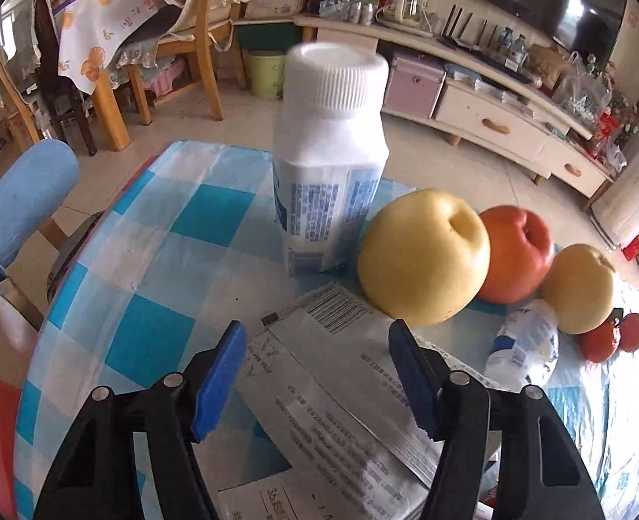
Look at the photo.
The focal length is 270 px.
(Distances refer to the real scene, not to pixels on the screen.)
Prompt: Distance of pixel 365,142 relative to pixel 440,281? Answer in a sentence.
Response: The distance is about 7.5 cm.

Prompt: Pixel 440,281 vs pixel 468,182, which is nearer the lens? Answer in a sentence.
Response: The closer one is pixel 440,281.

Prompt: please estimate depth for pixel 338,100
Tell me briefly.
Response: Depth: 8.3 cm.

Prompt: Of pixel 282,364 and pixel 365,142, which sits deeper in the scene? Answer in a sentence.
Response: Pixel 282,364 is deeper.

